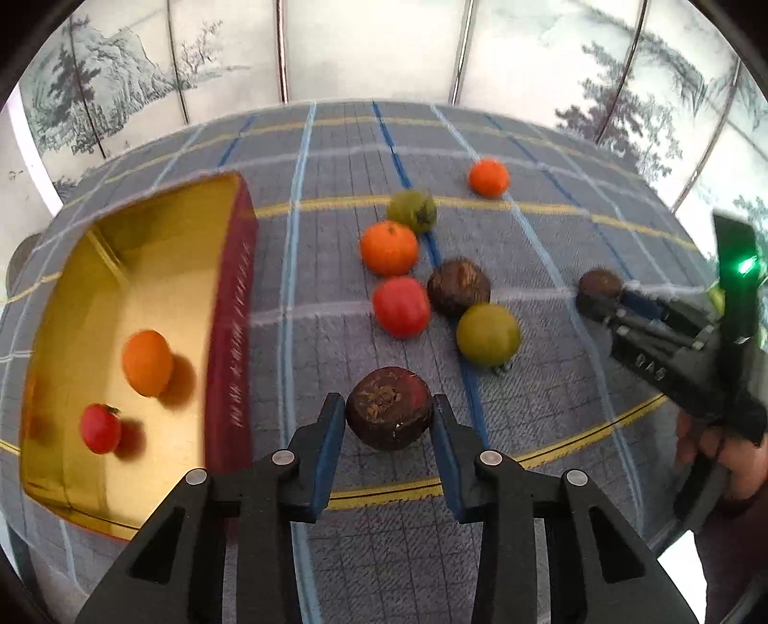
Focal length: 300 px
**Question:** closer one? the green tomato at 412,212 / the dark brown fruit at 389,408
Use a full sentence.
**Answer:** Of the green tomato at 412,212 and the dark brown fruit at 389,408, the one in front from the camera's view is the dark brown fruit.

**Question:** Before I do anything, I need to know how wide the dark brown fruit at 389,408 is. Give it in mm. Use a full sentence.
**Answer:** The physical width of the dark brown fruit at 389,408 comes out to 36 mm.

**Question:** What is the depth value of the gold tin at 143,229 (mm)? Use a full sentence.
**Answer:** The camera is separated from the gold tin at 143,229 by 187 mm.

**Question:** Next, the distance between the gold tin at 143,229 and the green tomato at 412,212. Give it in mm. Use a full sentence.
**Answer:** The actual distance between the gold tin at 143,229 and the green tomato at 412,212 is close to 232 mm.

